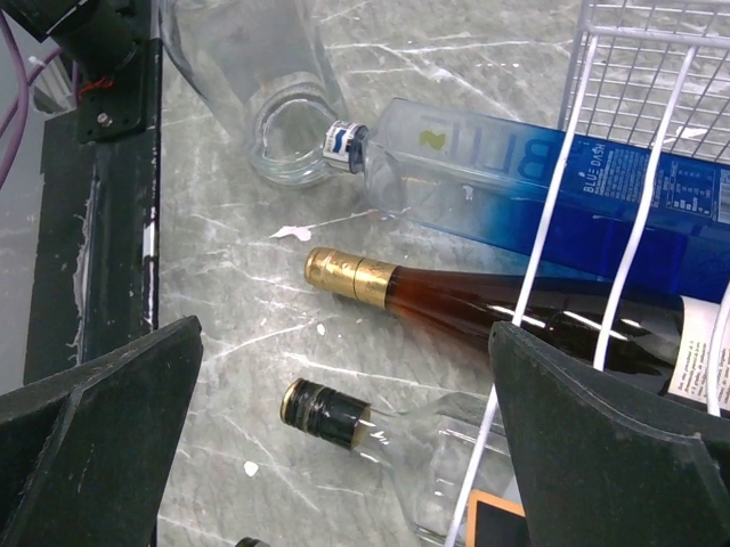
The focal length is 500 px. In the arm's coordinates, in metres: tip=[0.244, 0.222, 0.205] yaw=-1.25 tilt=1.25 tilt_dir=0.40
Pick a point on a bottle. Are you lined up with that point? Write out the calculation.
Bottle: at (418, 441)
Going straight down, the gripper lands at: (420, 405)
Gap right in the picture ≈ 0.006 m
Gap up in the picture ≈ -0.026 m
Picture right, in the arm's axes = (cos(yaw), sin(yaw)) = (cos(-1.25), sin(-1.25)) = (0.315, -0.949)
Picture up, in the arm's axes = (-sin(yaw), cos(yaw)) = (0.949, 0.315)
Move = gap right * picture right + gap up * picture up = 0.006 * (0.315, -0.949) + (-0.026) * (0.949, 0.315) = (-0.023, -0.014) m
New position = tip + move = (0.244, 0.222) + (-0.023, -0.014) = (0.221, 0.208) m
Distance to move = sqrt((-0.023)^2 + (-0.014)^2) = 0.027 m
Lined up (within 0.02 m)? 0.027 >= 0.02, so no
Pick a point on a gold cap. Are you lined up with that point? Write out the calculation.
Gold cap: at (347, 274)
Going straight down, the gripper lands at: (420, 405)
Gap right in the picture ≈ -0.040 m
Gap up in the picture ≈ 0.080 m
Picture right, in the arm's axes = (cos(yaw), sin(yaw)) = (cos(-1.25), sin(-1.25)) = (0.315, -0.949)
Picture up, in the arm's axes = (-sin(yaw), cos(yaw)) = (0.949, 0.315)
Move = gap right * picture right + gap up * picture up = -0.040 * (0.315, -0.949) + 0.080 * (0.949, 0.315) = (0.063, 0.063) m
New position = tip + move = (0.244, 0.222) + (0.063, 0.063) = (0.307, 0.285) m
Distance to move = sqrt(0.063^2 + 0.063^2) = 0.089 m
Lined up (within 0.02 m)? 0.089 >= 0.02, so no
